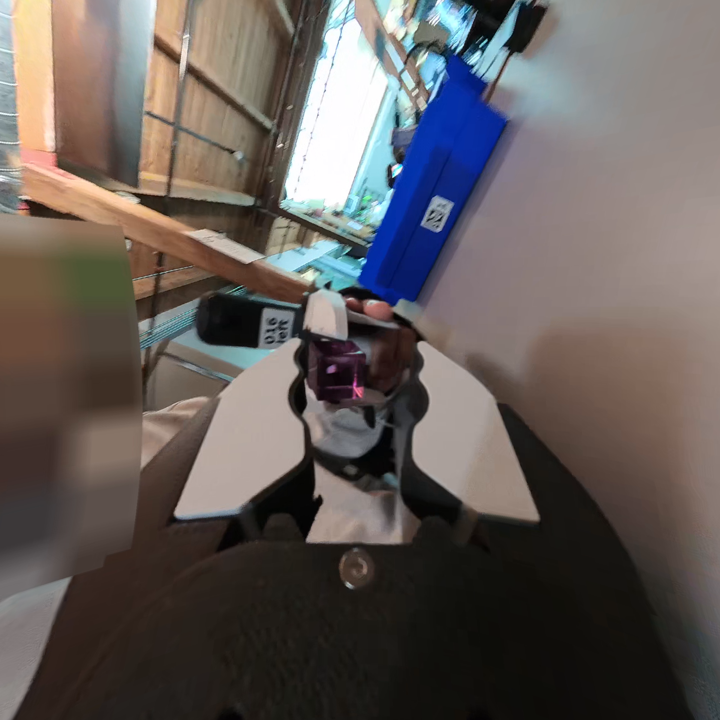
If you measured straight from the cube seen at 338,376 to point 467,164 with a ruler, what would you get? 0.409 meters
Distance to point 467,164 exceeds distance to point 369,417 by how much? 0.181 meters
Tell me how far into the scene the cube seen at 338,376 sits, measured from the camera. 0.154 meters
depth of point 499,179 0.336 meters
How far apart are point 171,475 and point 369,417 in real space, point to point? 0.170 meters
farther from camera: point 703,522 than point 679,289? Answer yes or no. no
How far from the camera would you say point 288,344 is? 0.121 meters
Say the depth of point 171,475. 0.069 meters
